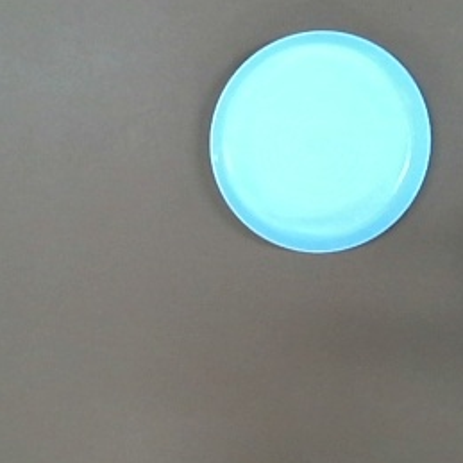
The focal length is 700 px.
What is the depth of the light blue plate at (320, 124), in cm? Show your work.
True size ≈ 18.6 cm
Opposite edges: (241, 220), (398, 63)
Size in pixels = √((398 - 241)² + (220 - 63)²) = 222 px
Distance from the camera = focal length × true size / size in pixels = 700 × 18.6 / 222 = 58.6 cm
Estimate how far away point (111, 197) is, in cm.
61.7
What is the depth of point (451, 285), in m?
0.622
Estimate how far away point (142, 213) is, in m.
0.618
